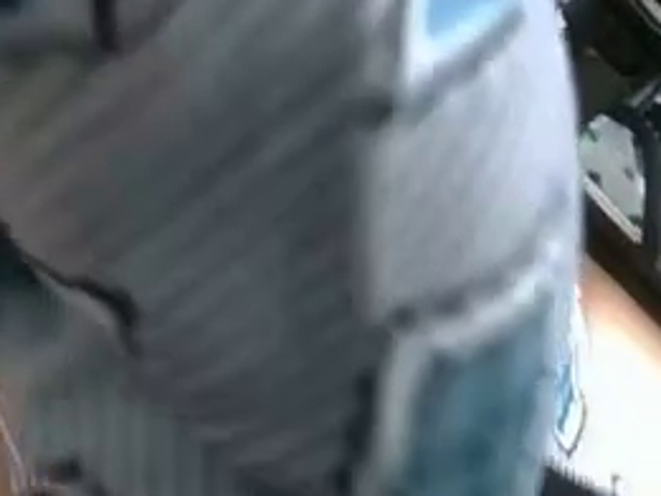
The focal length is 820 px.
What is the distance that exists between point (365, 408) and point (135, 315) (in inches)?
0.68

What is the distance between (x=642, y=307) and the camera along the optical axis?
0.443 m

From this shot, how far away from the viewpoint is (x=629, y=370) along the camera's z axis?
1.269ft

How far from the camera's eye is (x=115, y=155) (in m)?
0.051

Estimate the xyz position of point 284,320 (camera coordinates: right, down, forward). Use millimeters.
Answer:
(-3, 5, 56)

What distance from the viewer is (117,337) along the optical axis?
0.058m

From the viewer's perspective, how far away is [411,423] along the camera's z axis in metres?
0.059

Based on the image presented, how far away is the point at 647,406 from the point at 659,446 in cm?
2.0

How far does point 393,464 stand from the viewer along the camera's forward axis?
60mm

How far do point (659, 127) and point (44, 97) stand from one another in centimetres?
42.1

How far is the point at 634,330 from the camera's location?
0.420 meters

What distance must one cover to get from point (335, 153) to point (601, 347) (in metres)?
0.350

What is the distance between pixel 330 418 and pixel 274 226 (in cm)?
1.5

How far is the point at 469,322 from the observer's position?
58 millimetres

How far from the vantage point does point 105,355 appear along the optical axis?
6.0 centimetres

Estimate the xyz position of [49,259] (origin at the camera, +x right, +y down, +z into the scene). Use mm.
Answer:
(-19, 1, 54)

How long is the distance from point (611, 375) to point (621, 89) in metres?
0.132

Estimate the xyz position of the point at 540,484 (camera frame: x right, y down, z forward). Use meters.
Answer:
(0.016, 0.019, 0.068)
